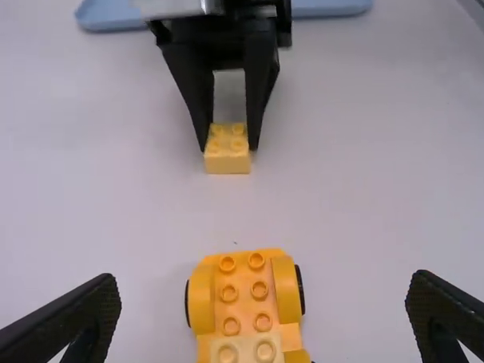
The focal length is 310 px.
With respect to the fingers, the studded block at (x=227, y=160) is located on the left.
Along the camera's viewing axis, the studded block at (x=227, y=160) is 23.1 cm out.
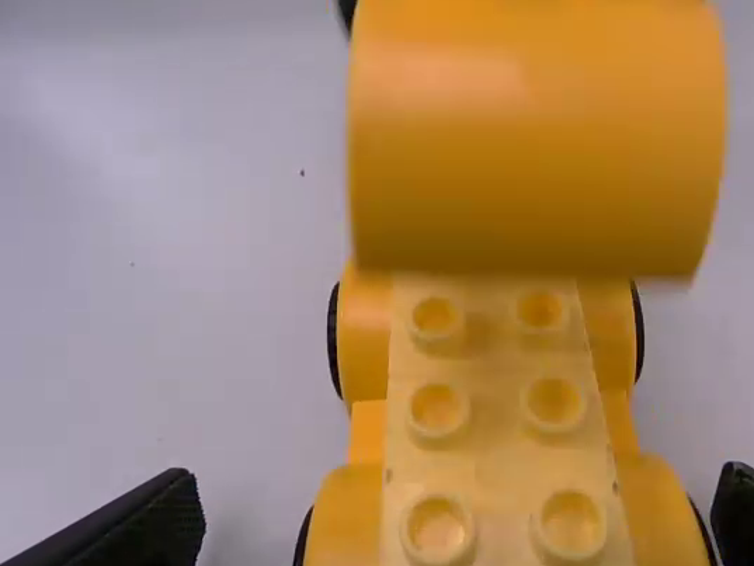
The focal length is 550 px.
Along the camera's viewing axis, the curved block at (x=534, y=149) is 4.7 cm out.
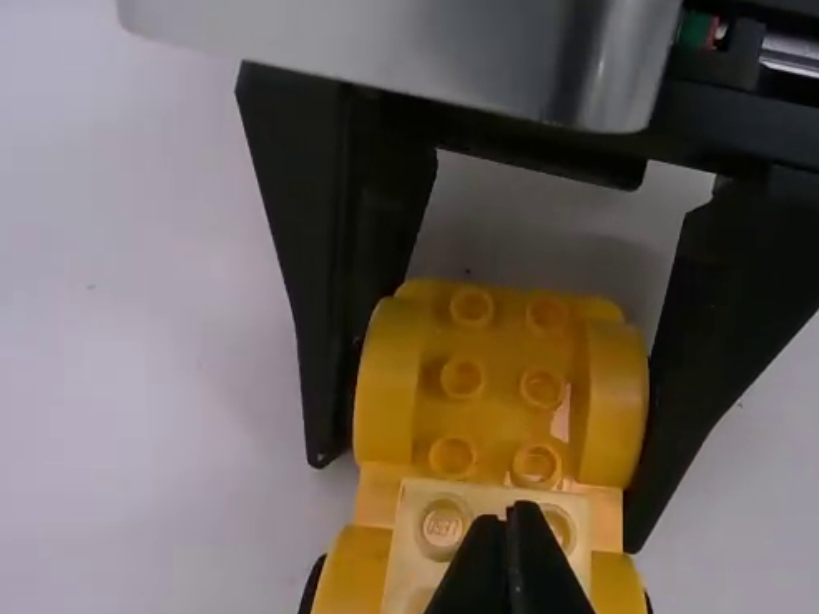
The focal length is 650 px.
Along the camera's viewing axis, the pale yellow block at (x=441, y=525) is 10.3 cm out.
